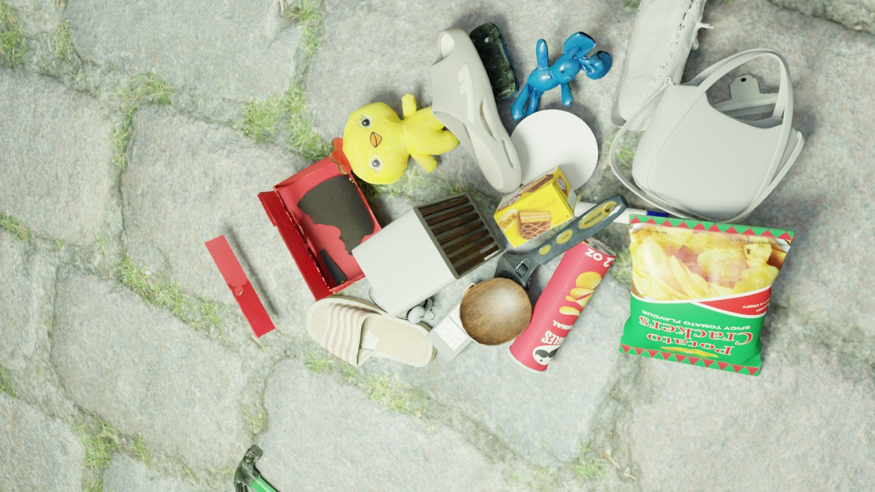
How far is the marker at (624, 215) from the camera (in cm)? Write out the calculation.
Edge pixels: (576, 204), (668, 216)
True span parallel to the image plane ~ 13.8 cm
Span in the image = sqrt((668 - 576)**2 + (216 - 204)**2) = 93 px
Focal length ~ 630 px
Depth = focal length * true span / span in the image = 630 * 13.8 / 93 = 93.5 cm
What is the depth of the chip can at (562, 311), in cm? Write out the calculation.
Edge pixels: (599, 241), (520, 366)
True span parallel to the image plane ~ 22.9 cm
Span in the image = sqrt((599 - 520)**2 + (366 - 241)**2) = 148 px
Depth = focal length * true span / span in the image = 630 * 22.9 / 148 = 97.5 cm
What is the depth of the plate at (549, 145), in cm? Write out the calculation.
Edge pixels: (513, 145), (597, 145)
True span parallel to the image plane ~ 12.8 cm
Span in the image = 597 - 513 = 84 px
Depth = focal length * true span / span in the image = 630 * 12.8 / 84 = 96.0 cm
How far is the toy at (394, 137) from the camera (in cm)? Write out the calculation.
Edge pixels: (331, 157), (443, 125)
True span parallel to the image plane ~ 19.1 cm
Span in the image = sqrt((443 - 331)**2 + (157 - 125)**2) = 116 px
Depth = focal length * true span / span in the image = 630 * 19.1 / 116 = 103.7 cm
